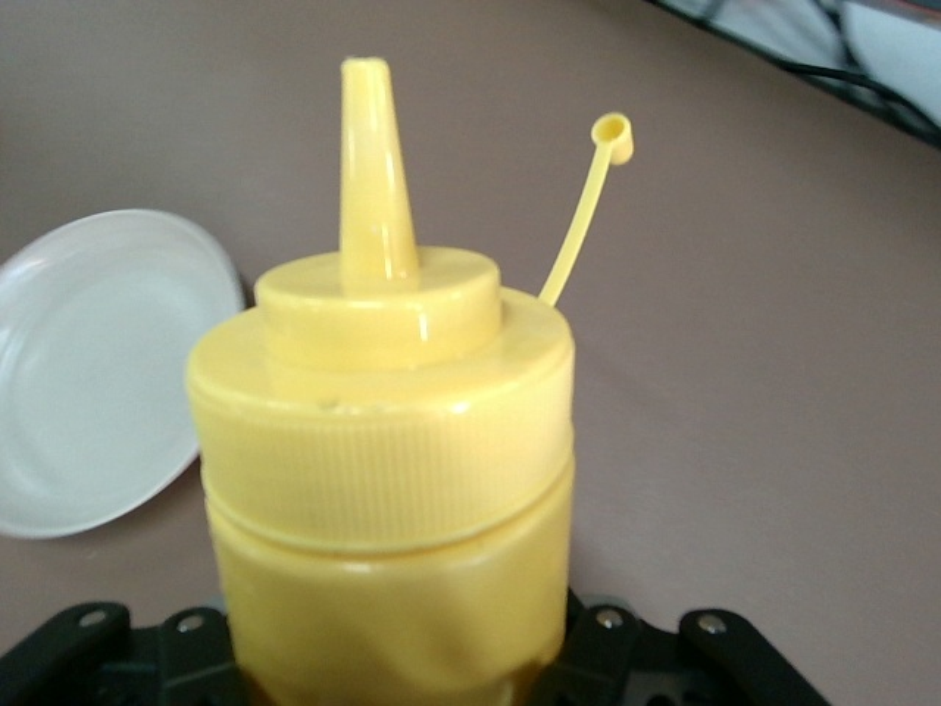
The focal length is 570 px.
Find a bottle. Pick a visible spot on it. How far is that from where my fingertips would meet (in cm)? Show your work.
Where the fingertips would meet: at (436, 562), depth ≈ 16.4 cm
Bottle: at (385, 486), depth ≈ 6.5 cm
Ahead = object depth - fingertip depth = 6.5 - 16.4 = -9.9 cm
Right of the fingertips ≈ 0.1 cm
Down from the fingertips ≈ -4.5 cm
Total distance = sqrt(ahead^2 + right^2 + down^2) = sqrt((-9.9)^2 + 0.1^2 + (-4.5)^2) = 10.9 cm
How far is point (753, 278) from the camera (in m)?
0.305
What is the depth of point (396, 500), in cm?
6.5
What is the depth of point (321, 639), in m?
0.077
